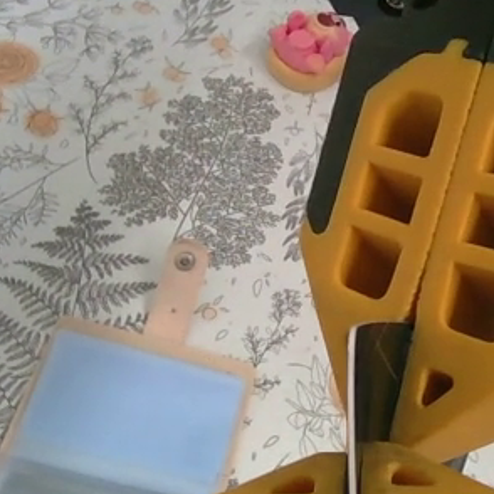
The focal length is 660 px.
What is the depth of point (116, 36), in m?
0.46
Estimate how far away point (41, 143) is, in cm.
39.5
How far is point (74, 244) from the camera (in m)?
0.36
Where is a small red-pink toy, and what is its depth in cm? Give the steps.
Pixel: (306, 52)
Edge pixels: (307, 92), (311, 16)
Span in the image = √((311 − 307)² + (92 − 16)²) = 76 px
Actual span ≈ 5.3 cm
Distance from the camera = focal length × actual span / span in the image = 660 × 5.3 / 76 = 46.0 cm
